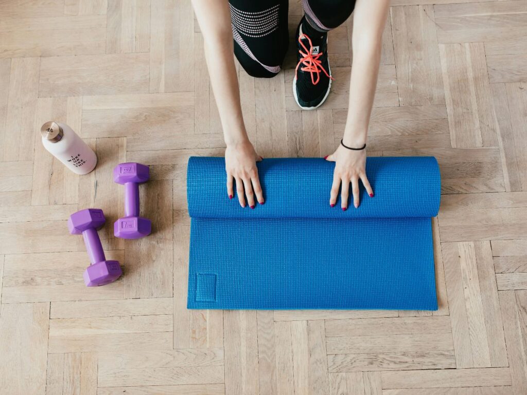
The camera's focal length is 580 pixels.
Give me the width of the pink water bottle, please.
about 0.07 metres
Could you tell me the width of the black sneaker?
about 0.09 metres
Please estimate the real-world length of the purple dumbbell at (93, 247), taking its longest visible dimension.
about 0.19 metres
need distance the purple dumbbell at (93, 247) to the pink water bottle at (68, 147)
about 0.25 metres
